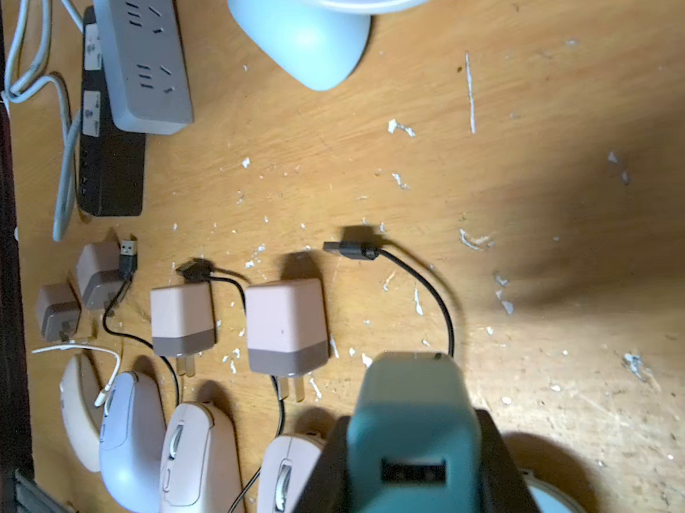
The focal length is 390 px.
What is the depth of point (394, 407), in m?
0.08
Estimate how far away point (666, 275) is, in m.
0.13
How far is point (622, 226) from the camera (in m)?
0.14
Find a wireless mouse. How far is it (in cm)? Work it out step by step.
Position in the image: (201, 484)
Edges: (159, 482), (240, 482)
Size in the image = 240 − 159 = 81 px
Real size ≈ 5.0 cm
Distance from the camera = focal length × real size / size in the image = 390 × 5.0 / 81 = 24.1 cm
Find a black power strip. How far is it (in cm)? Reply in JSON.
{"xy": [112, 149], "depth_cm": 31.5}
